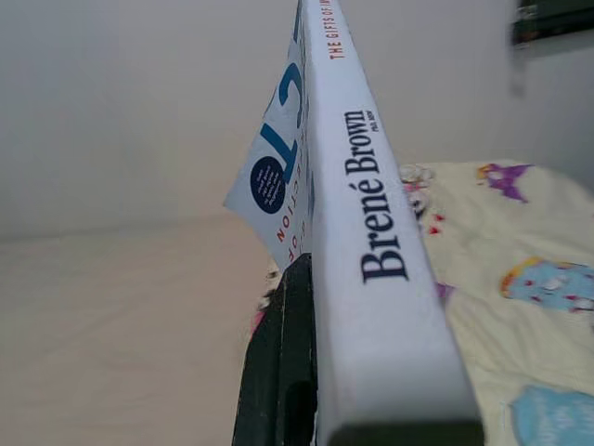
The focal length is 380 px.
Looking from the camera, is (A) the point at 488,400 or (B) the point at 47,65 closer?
(A) the point at 488,400

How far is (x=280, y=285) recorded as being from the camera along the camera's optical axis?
8.5 cm

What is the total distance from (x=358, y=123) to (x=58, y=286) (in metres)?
0.973

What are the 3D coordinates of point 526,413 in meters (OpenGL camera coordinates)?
(0.217, -0.186, -0.353)

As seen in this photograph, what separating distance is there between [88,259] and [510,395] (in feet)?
3.008

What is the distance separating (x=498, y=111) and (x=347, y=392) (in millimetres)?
990

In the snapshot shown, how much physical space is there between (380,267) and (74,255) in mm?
1069

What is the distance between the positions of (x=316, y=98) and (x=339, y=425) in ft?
0.250

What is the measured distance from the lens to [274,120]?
0.193 m

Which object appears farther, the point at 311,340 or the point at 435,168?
the point at 435,168

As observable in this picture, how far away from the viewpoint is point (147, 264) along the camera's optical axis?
0.872m

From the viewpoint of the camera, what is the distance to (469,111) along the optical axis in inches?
34.70

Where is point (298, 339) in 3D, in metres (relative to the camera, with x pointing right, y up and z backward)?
(0.000, -0.023, -0.070)

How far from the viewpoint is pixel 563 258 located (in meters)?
0.595

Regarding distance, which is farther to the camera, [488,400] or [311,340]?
[488,400]

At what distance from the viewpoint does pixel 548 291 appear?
54.0cm

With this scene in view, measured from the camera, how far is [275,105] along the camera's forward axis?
0.191 meters

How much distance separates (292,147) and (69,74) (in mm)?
902

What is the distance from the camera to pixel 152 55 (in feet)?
2.748

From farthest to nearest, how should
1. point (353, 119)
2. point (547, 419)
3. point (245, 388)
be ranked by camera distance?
point (547, 419) → point (353, 119) → point (245, 388)

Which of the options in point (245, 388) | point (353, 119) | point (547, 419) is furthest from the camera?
point (547, 419)

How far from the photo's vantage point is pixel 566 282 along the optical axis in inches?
21.49

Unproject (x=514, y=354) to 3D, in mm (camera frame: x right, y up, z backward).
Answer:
(265, -167, -456)
